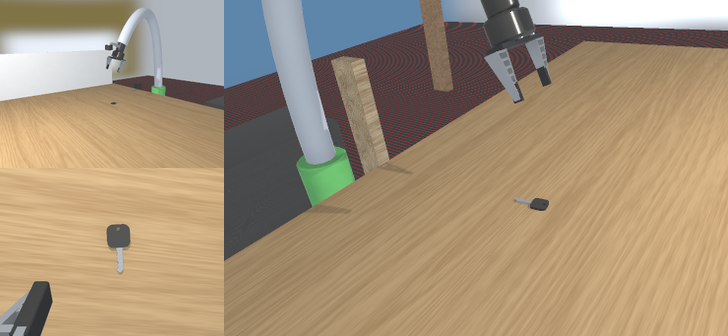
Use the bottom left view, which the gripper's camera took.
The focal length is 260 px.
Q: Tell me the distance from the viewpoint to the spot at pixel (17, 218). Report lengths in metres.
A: 0.262 metres.
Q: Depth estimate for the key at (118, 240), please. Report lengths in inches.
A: 10.5 inches.
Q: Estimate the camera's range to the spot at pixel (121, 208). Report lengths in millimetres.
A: 265 millimetres.
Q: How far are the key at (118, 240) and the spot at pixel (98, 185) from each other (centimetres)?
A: 5.8 centimetres.
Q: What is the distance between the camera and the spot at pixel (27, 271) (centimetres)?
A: 27.2 centimetres.
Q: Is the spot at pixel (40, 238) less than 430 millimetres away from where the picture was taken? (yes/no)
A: Yes.
